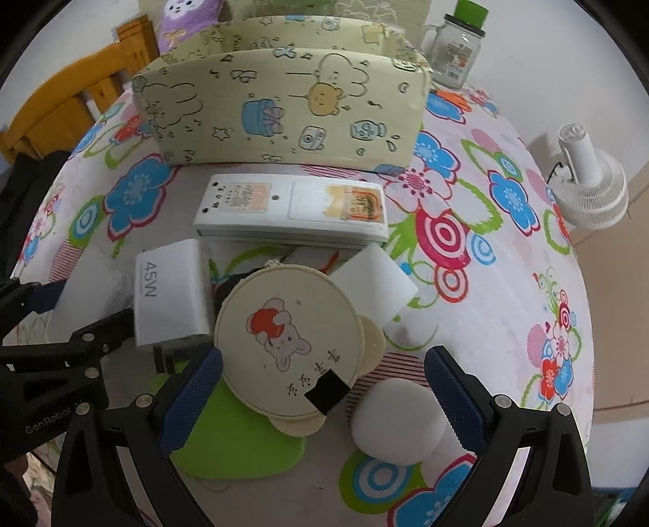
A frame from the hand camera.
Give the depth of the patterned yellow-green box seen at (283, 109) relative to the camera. roughly 129 millimetres
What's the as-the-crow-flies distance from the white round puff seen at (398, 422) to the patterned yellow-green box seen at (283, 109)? roughly 192 millimetres
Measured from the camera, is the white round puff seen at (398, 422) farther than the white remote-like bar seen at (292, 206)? nope
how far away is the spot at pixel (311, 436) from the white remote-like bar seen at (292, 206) roughly 134 millimetres
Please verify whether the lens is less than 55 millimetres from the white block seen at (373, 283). nope
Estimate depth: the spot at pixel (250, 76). roughly 105 millimetres
